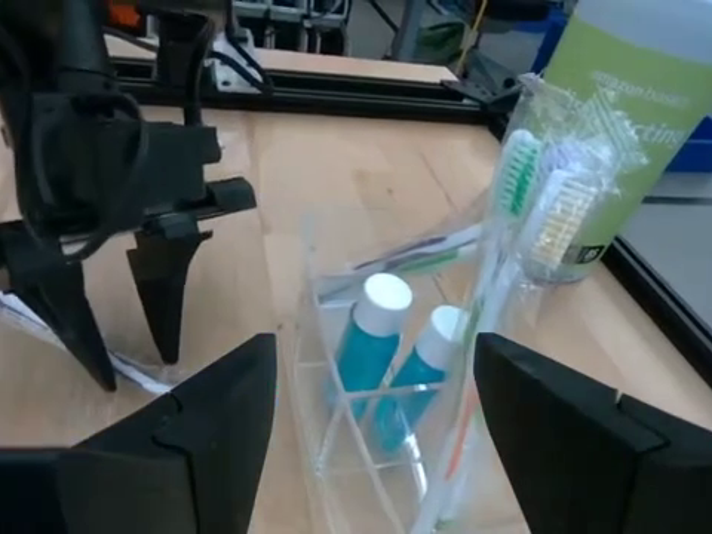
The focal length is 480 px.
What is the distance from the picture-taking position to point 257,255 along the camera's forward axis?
354 millimetres

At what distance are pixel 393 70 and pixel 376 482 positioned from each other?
570 millimetres

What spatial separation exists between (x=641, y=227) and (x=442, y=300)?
2.21 m

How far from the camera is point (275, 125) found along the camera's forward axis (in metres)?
0.50

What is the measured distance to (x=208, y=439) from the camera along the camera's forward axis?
62 millimetres

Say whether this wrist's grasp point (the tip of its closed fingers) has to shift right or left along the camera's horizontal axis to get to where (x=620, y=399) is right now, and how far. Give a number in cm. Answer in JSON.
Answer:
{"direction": "right", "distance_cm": 3.6}

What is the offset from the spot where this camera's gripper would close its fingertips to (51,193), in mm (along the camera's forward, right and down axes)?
(77, -128, -49)

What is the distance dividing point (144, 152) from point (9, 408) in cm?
16.0

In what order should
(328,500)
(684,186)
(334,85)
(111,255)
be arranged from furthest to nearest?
(684,186)
(334,85)
(111,255)
(328,500)

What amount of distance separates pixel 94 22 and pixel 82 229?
0.313 feet

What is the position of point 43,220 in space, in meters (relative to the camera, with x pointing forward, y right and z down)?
(0.190, -0.129, -0.019)

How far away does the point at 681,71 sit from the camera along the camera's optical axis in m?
0.28

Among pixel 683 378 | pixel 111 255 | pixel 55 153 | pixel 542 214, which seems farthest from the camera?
pixel 683 378

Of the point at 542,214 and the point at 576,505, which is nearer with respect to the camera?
the point at 576,505

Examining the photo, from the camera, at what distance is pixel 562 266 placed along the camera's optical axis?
386 mm

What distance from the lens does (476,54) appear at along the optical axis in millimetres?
2966

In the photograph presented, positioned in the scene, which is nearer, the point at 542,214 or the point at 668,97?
the point at 542,214

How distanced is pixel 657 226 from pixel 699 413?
2.25 meters

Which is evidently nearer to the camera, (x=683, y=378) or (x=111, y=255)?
(x=111, y=255)

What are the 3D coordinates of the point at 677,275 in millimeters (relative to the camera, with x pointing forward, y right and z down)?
(1989, 1285, 33)

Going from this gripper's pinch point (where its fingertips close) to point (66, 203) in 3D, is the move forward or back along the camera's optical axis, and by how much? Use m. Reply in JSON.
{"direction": "forward", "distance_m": 0.079}

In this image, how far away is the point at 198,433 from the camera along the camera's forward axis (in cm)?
6.1

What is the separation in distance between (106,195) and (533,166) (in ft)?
0.52

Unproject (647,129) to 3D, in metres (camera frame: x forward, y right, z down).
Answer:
(0.308, 0.181, -0.085)

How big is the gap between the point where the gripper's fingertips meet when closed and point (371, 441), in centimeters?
16.5

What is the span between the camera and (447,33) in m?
2.80

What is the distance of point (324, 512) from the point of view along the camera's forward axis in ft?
0.76
